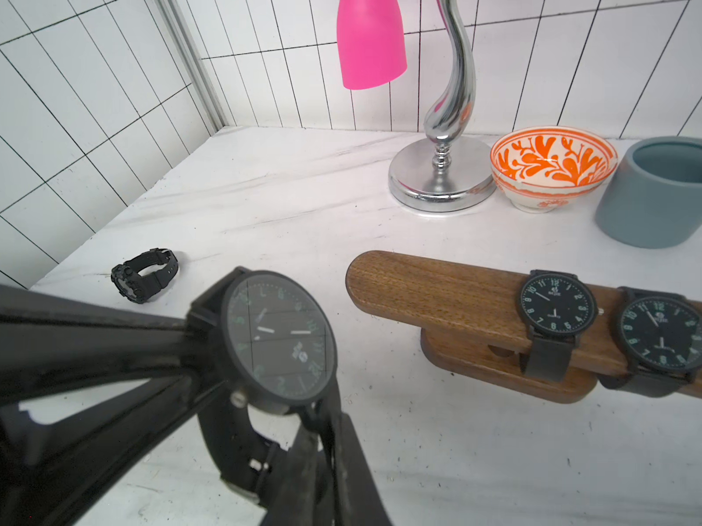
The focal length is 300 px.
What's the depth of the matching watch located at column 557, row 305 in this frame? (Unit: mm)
198 mm.
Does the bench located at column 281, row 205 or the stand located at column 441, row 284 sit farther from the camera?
The bench.
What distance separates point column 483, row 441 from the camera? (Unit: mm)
235 mm.
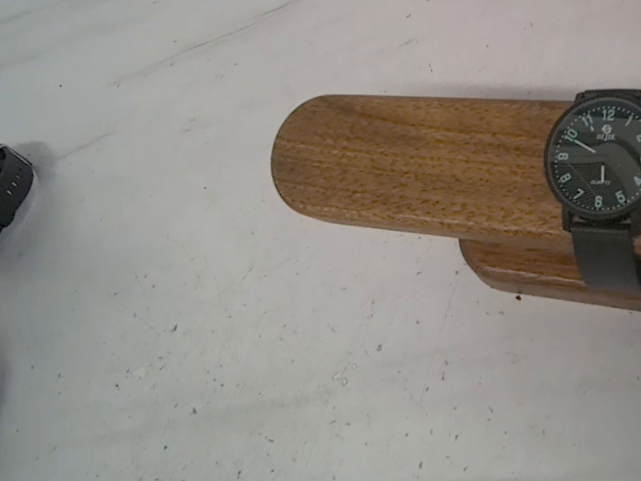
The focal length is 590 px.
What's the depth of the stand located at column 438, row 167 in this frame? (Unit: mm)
217 mm.
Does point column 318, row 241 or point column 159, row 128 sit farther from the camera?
Point column 159, row 128.
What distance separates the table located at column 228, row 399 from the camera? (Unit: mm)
334 mm.
